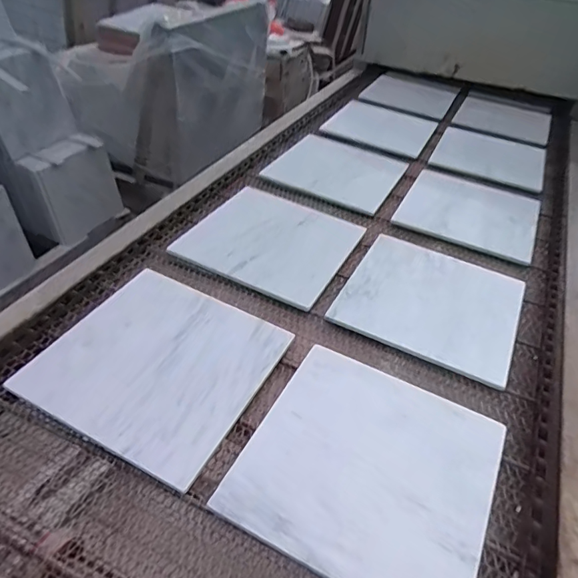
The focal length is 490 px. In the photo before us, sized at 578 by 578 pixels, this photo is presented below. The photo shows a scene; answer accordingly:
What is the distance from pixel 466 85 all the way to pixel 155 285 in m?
1.535

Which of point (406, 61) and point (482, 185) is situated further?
point (406, 61)

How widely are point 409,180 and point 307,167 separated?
0.855 ft

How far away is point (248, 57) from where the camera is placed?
216.5 centimetres

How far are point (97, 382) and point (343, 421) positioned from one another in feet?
1.140

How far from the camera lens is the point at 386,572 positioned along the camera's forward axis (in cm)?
53.2

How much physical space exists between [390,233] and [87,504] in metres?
0.762

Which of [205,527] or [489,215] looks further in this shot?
[489,215]

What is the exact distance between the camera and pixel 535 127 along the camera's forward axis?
155.5 cm

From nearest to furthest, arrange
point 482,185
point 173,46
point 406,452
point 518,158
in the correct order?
point 406,452
point 482,185
point 518,158
point 173,46

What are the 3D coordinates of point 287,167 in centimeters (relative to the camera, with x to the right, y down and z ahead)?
(-0.3, -30.4, 122.3)

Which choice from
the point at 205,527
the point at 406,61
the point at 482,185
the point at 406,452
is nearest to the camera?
the point at 205,527

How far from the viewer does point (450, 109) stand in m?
1.650

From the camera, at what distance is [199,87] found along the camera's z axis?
77.62 inches

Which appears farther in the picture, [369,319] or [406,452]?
[369,319]

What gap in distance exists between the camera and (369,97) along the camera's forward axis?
5.402 feet

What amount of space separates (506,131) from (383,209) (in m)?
0.713

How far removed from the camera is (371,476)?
0.614 metres

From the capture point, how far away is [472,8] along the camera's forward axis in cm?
167.9

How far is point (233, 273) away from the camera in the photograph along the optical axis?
89.1cm

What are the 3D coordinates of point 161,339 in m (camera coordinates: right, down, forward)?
(-0.198, 0.079, 0.760)

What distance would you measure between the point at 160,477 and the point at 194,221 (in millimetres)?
552

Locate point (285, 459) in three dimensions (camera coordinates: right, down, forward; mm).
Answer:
(-4, 217, 620)
